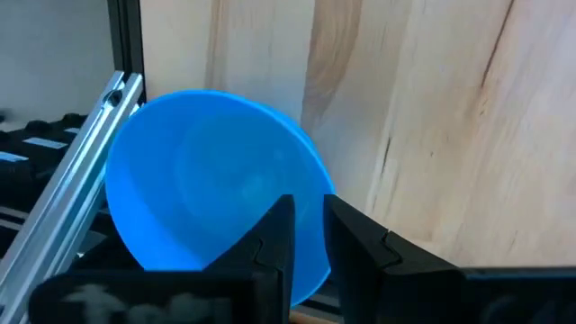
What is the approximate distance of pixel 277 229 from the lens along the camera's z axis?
0.076m

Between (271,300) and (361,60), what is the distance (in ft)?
0.414

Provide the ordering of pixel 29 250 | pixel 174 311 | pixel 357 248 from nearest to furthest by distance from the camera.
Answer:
pixel 174 311, pixel 357 248, pixel 29 250

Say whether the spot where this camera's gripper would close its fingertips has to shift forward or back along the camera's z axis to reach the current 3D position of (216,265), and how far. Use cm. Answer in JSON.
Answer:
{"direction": "back", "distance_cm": 4.8}

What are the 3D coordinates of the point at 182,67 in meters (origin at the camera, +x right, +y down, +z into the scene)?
(-0.060, -0.053, 0.167)

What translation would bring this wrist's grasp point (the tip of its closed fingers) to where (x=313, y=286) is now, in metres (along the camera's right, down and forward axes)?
(0.001, 0.035, 0.014)

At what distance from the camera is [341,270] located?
85 mm

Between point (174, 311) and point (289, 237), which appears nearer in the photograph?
point (174, 311)

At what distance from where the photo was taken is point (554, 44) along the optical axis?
122mm

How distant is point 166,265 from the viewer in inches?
5.93

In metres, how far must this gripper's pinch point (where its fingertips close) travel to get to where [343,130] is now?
0.062

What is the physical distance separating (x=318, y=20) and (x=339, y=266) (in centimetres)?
11.3

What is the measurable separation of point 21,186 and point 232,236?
199mm

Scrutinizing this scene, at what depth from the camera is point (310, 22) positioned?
143 mm

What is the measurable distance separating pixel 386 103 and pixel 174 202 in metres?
0.125

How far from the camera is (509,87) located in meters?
0.131

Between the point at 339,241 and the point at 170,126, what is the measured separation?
100 millimetres

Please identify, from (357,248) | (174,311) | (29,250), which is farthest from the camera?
(29,250)

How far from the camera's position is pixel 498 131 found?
0.138 meters

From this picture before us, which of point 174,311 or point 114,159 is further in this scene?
point 114,159

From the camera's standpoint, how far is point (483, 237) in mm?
157

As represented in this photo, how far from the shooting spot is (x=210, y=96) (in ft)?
0.417

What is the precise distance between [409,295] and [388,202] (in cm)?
11.9

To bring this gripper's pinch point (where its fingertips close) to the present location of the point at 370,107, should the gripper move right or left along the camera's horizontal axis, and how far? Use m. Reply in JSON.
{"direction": "right", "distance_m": 0.032}

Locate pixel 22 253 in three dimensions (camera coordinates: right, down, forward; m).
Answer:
(-0.123, 0.043, 0.135)

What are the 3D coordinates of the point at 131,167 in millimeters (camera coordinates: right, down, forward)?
(-77, 4, 146)
